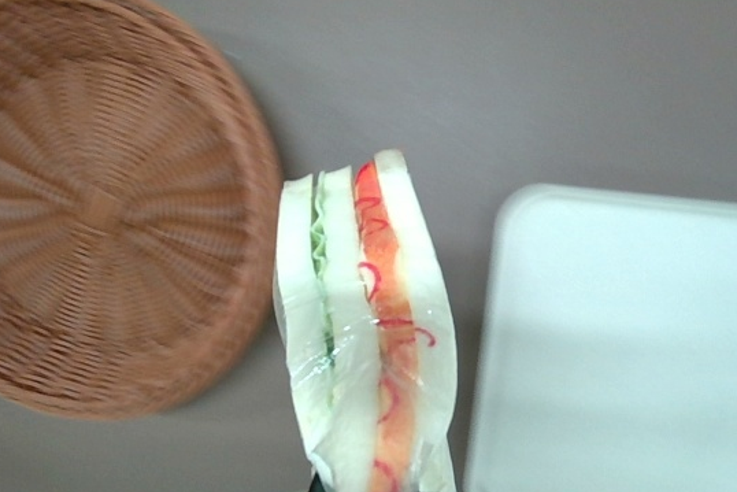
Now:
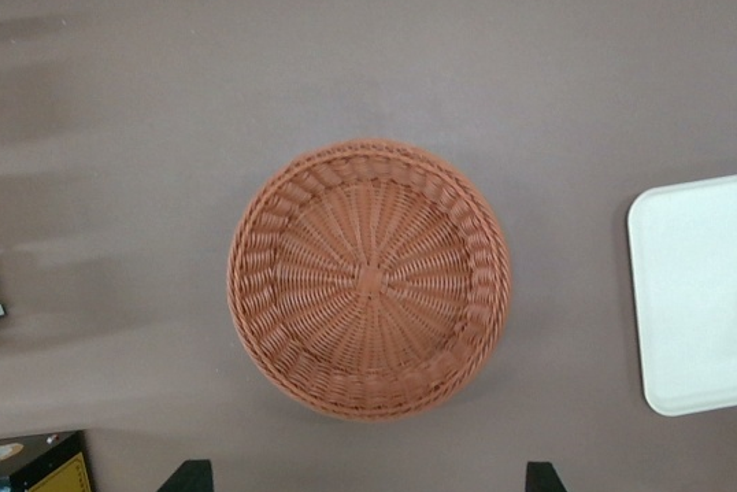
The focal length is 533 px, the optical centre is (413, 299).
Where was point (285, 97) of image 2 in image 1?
out of view
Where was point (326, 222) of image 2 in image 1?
[59, 110]
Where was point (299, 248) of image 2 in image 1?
[15, 138]
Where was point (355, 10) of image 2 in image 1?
out of view
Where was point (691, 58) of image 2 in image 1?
[657, 1]
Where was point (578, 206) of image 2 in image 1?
[434, 184]
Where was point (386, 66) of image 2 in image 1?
out of view
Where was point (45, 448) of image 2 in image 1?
out of view
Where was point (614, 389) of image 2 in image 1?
hidden
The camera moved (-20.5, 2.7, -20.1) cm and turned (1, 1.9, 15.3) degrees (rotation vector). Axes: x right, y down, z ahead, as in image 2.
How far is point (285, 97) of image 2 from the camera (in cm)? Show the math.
Same point in image 1: out of view, so can't triangulate
Depth ≈ 57.1 cm
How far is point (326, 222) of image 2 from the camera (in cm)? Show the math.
Same point in image 1: (59, 110)
Lens distortion: small
Corrected for the turn = (59, 110) rotated by (-1, -1.9, -15.3) degrees = (-2, 220)
Shift in x = -2 − 326 = -328 px
Pixels from centre = -2 − 413 = -415 px
Depth = (focal length × move right − pixels from centre × move ahead) / shift = (533 × (-20.5) − (-415) × (-20.1)) / (-328) = (-10926.5 − 8341.5) / (-328) = -19268 / (-328) = 58.7 cm
